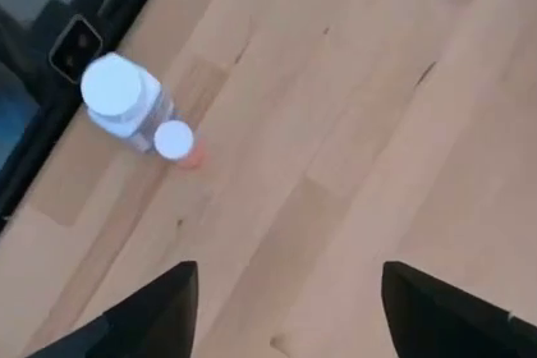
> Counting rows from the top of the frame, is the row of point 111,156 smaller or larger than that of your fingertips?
The row number is smaller for point 111,156.
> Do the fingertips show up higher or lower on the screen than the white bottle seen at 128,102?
In the photo, the fingertips appear lower than the white bottle seen at 128,102.
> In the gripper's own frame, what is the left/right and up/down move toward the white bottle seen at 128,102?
You'd move 0.086 m left and 0.027 m up.
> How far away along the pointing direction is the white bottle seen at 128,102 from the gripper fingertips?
Roughly 0.172 m.
